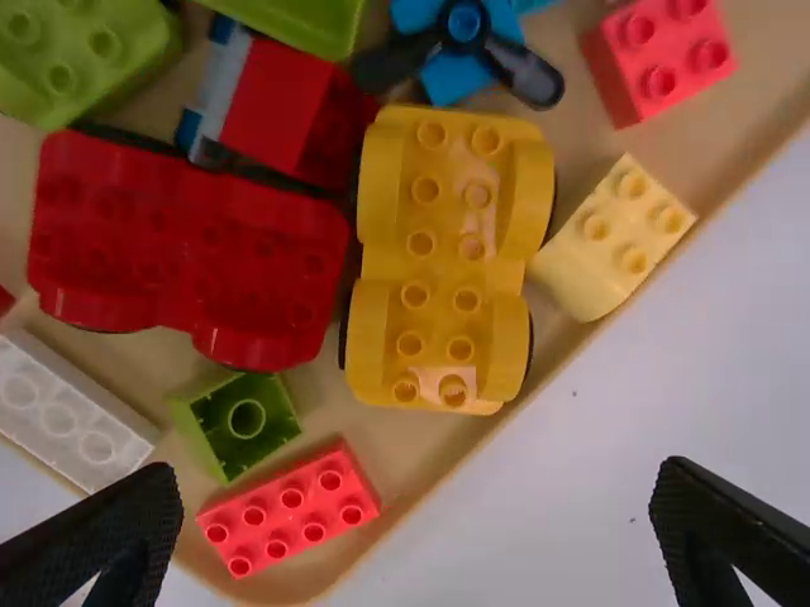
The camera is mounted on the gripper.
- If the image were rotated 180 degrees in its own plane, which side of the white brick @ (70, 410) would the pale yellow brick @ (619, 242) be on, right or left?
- Left.
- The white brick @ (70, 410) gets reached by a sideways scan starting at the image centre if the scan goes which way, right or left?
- Left.
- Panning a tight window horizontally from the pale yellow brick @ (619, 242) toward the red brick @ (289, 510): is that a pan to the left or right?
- Left.
